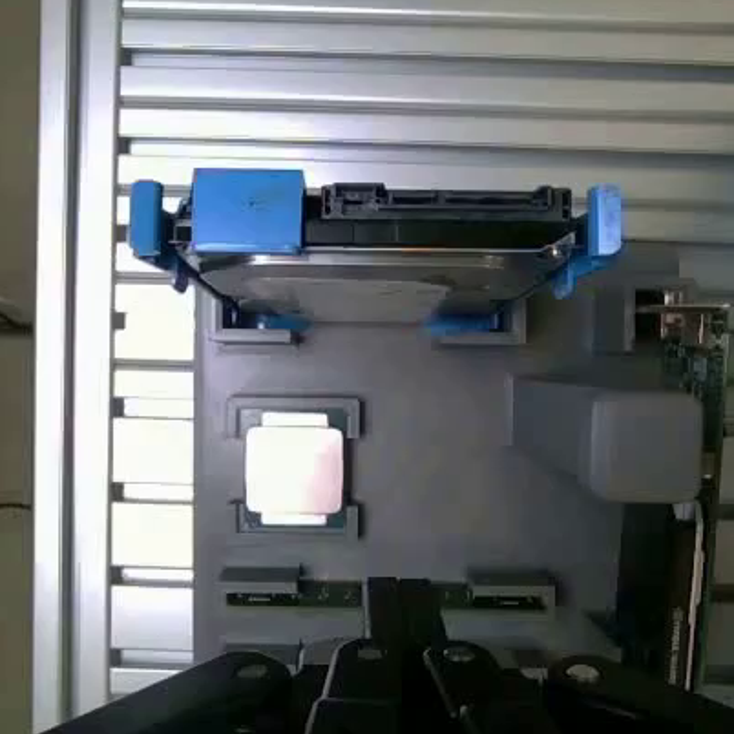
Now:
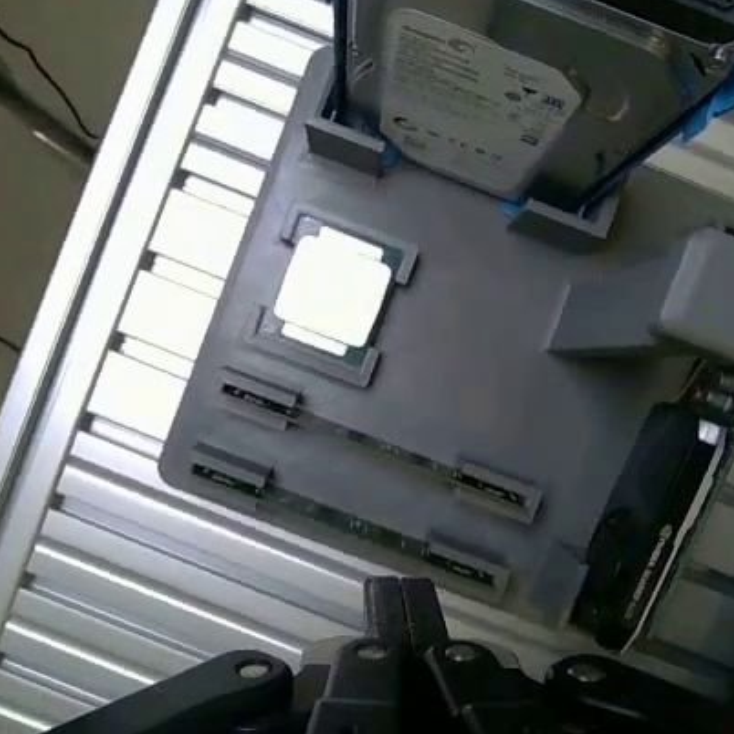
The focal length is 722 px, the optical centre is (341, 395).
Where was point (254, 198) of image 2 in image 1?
[191, 400]
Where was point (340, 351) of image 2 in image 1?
[321, 521]
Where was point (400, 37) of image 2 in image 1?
[265, 287]
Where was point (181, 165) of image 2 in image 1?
[114, 394]
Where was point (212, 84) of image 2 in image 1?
[115, 310]
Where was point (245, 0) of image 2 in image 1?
[117, 222]
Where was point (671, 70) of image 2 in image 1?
[515, 268]
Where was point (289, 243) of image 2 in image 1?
[238, 436]
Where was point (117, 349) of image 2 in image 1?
[119, 580]
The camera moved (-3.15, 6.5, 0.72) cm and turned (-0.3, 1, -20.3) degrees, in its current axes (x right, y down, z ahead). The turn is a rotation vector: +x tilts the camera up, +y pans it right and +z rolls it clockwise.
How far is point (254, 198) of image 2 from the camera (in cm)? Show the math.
Match in image 1: (191, 400)
Lens distortion: small
Without the rotation = (191, 400) rotated by (0.3, -1, 20.3) degrees = (186, 342)
Shift in y = 342 - 198 = 144 px
Pixels from centre = 342 - 395 = -53 px
Depth = (focal length * move down - pixels from centre * move ahead) / shift = (722 * 6.5 - (-53) * 0.72) / 144 = (4693 - (-38.16)) / 144 = 4731.16 / 144 = 32.9 cm
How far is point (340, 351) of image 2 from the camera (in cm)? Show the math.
Match in image 1: (321, 521)
Lens distortion: small
Without the rotation = (321, 521) rotated by (0.3, -1, 20.3) degrees = (267, 500)
Shift in y = 500 - 351 = 149 px
Pixels from centre = 500 - 395 = 105 px
Depth = (focal length * move down - pixels from centre * move ahead) / shift = (722 * 6.5 - 105 * 0.72) / 149 = (4693 - 75.6) / 149 = 4617.4 / 149 = 31.0 cm
